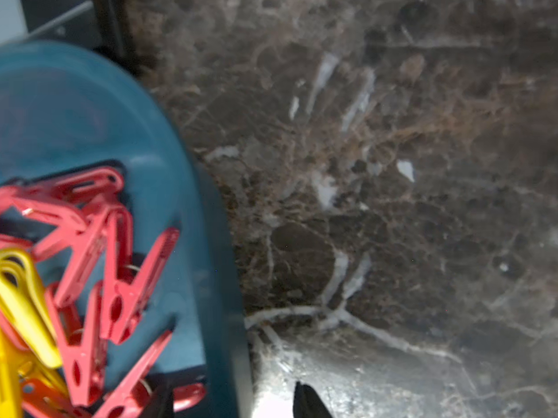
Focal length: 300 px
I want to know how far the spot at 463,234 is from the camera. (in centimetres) Around 12.5 centimetres
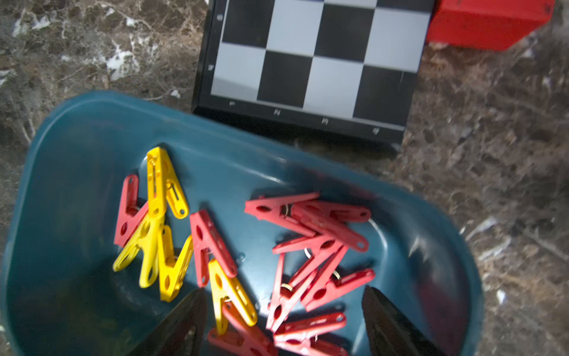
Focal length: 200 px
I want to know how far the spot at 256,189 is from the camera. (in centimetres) Around 16.1 centimetres
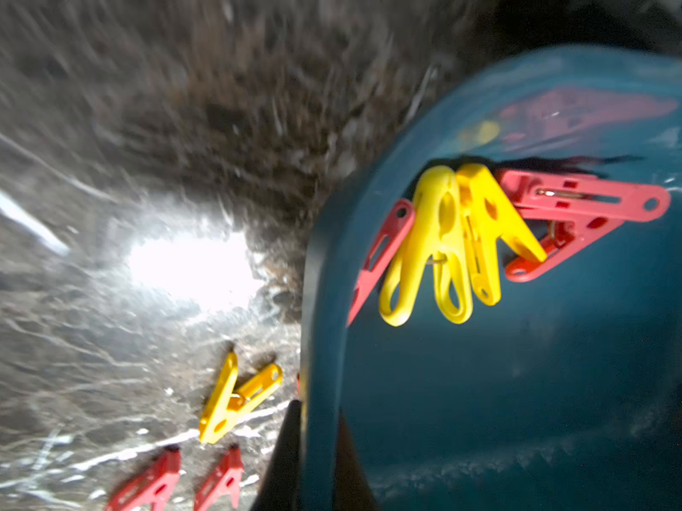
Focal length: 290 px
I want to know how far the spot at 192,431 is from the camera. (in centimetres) Around 16.1 centimetres
